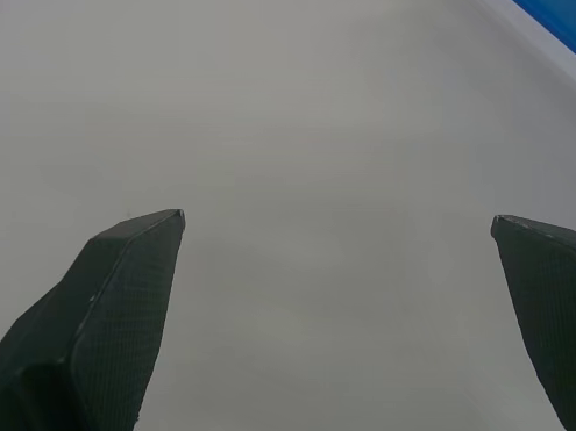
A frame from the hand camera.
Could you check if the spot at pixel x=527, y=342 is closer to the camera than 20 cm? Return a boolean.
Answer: true
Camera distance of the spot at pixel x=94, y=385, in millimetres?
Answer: 63
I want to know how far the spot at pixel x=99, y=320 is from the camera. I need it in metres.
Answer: 0.064
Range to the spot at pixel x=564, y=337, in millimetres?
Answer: 72
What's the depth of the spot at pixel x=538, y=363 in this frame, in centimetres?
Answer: 8.0
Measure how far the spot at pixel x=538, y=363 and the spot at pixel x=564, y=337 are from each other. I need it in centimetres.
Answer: 1.0
